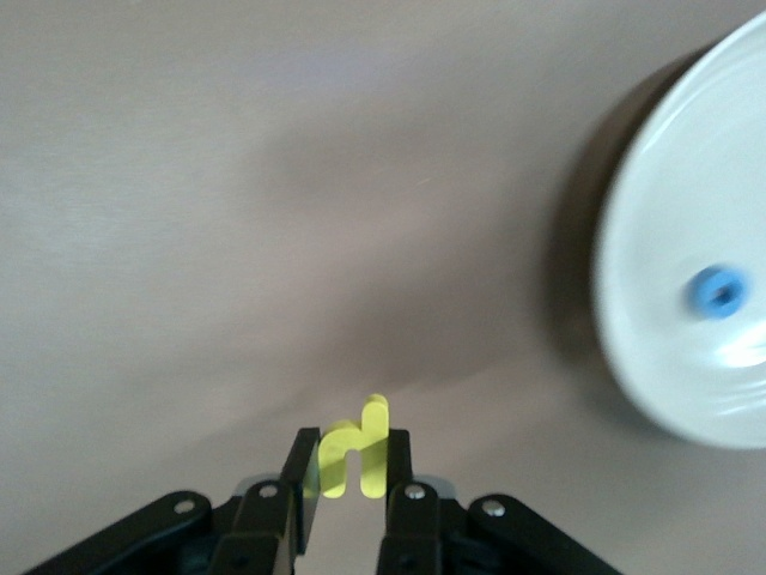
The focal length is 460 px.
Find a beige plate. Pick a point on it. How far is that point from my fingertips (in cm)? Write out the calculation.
Where the fingertips would meet: at (355, 458), depth ≈ 16.4 cm
Beige plate: at (670, 276), depth ≈ 21.3 cm
Forward = object depth - fingertip depth = 21.3 - 16.4 = 4.9 cm
Right of the fingertips ≈ 14.3 cm
Down from the fingertips ≈ -6.6 cm
Distance = √(forward² + right² + down²) = √(4.9² + 14.3² + (-6.6)²) = 16.5 cm
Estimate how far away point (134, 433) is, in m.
0.21
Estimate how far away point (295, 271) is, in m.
0.20
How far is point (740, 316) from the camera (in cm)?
22.5
